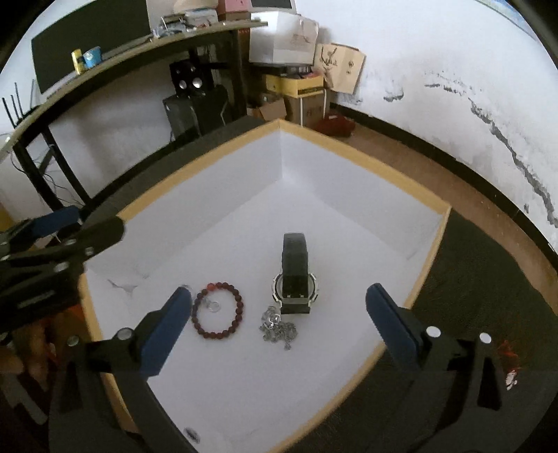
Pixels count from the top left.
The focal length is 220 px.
Q: In this picture, how far from the camera is the spot at pixel 191,389?
A: Roughly 16.6 cm
Q: Give the 3D distance separating the spot at pixel 343,403 and the spot at pixel 214,108.
A: Roughly 113.9 cm
Q: For this image, determine the depth of the spot at pixel 214,108.
A: Roughly 90.0 cm
Q: So which is further, the spot at pixel 245,338 or the spot at pixel 157,107?
A: The spot at pixel 157,107
Q: From the camera, how far is the spot at pixel 148,340?
A: Roughly 6.0 cm
Q: Does the spot at pixel 311,323 fall at a range of less than 9 cm from the camera?
A: No
Q: In this picture, how far from the camera is the spot at pixel 343,403?
A: Roughly 15.4 cm
